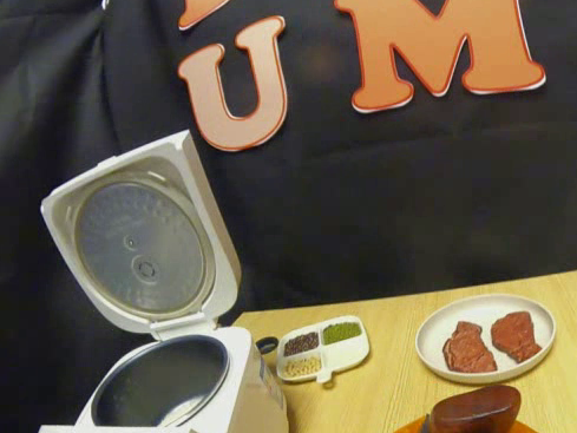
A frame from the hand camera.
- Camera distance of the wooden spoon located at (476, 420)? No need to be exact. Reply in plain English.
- Its depth is about 9 cm.
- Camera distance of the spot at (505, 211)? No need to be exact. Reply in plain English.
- Its depth is about 64 cm.
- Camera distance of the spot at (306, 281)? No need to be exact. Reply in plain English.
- Its depth is about 92 cm.
